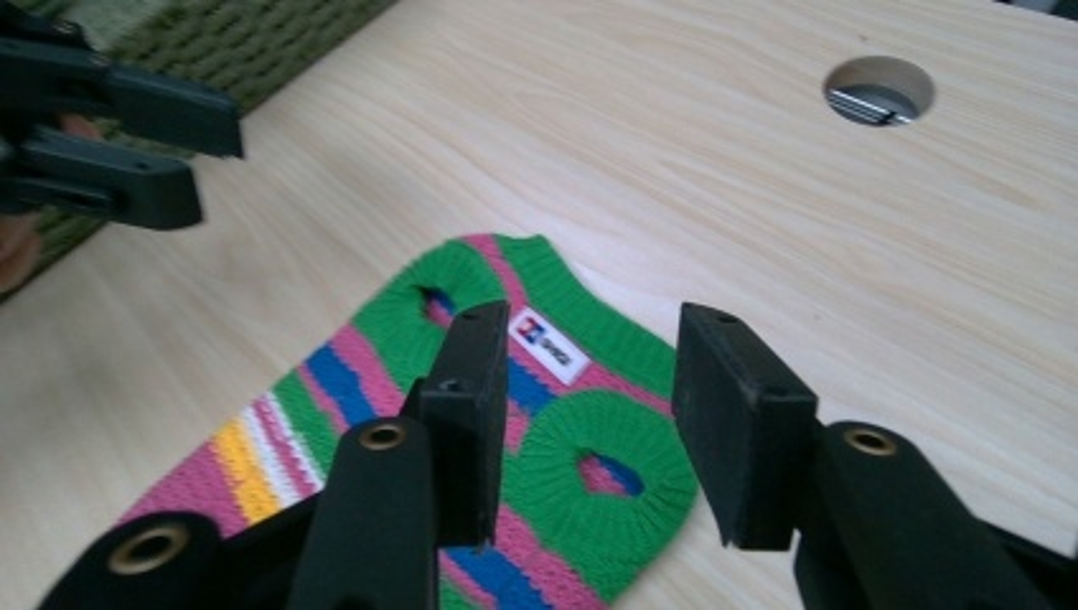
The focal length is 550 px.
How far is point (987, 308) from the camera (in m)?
0.210
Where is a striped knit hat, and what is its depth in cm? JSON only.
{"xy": [601, 484], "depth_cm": 20.5}
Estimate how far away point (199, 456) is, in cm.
23.7
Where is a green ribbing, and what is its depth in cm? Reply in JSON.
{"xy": [608, 529], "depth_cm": 18.9}
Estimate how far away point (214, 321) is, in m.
0.283
